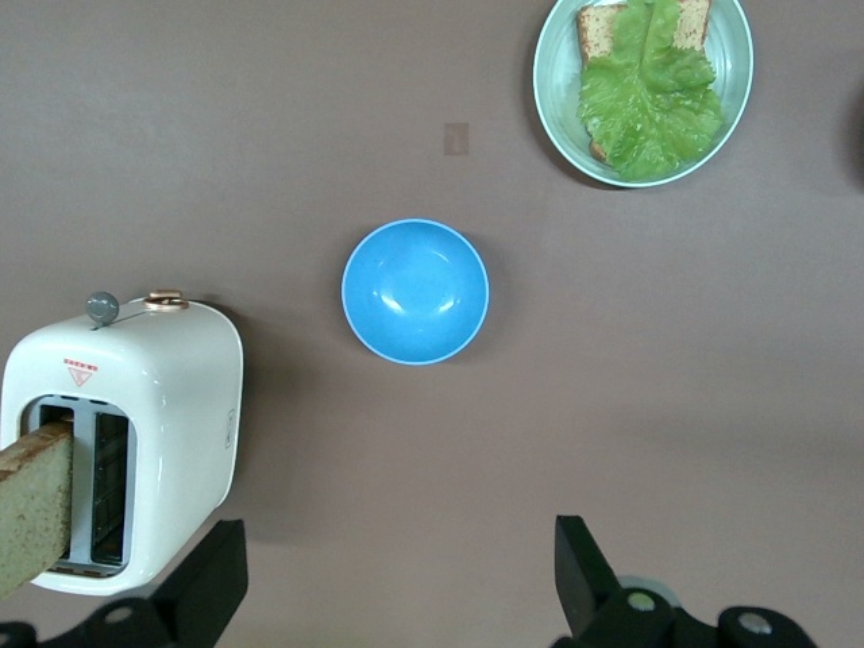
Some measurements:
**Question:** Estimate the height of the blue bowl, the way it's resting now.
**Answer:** about 2 inches

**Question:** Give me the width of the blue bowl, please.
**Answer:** about 5 inches

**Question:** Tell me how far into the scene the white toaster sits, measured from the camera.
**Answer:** about 15 inches

